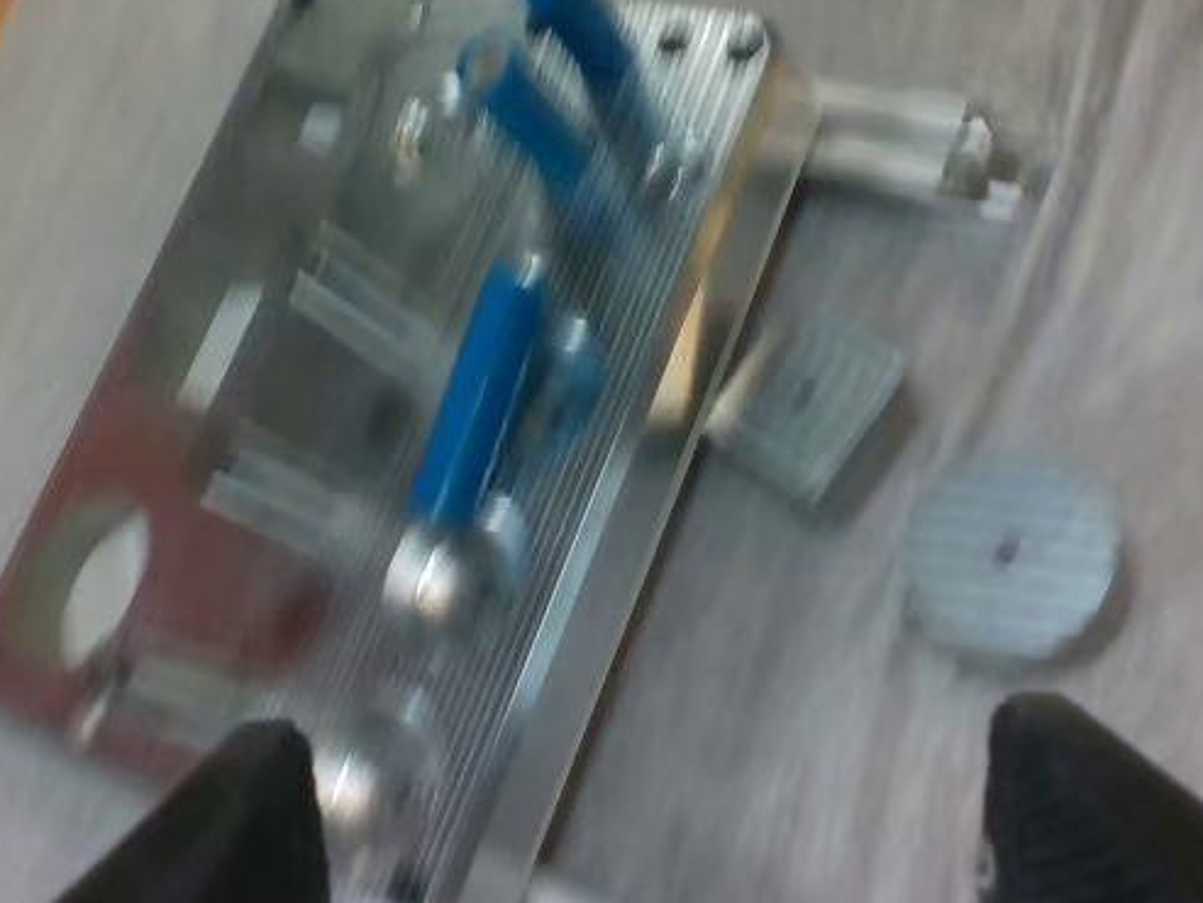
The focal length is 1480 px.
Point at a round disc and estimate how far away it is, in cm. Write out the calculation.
Location: (1016, 543)
Opposite edges: (905, 537), (1113, 579)
Size in the image = sqrt((1113 - 905)^2 + (579 - 537)^2) = 212 px
Physical size: about 4.8 cm
Distance = focal length * physical size / size in the image = 1480 * 4.8 / 212 = 33.5 cm
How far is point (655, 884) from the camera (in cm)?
38.7
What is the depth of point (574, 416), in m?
0.38
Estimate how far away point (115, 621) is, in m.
0.45
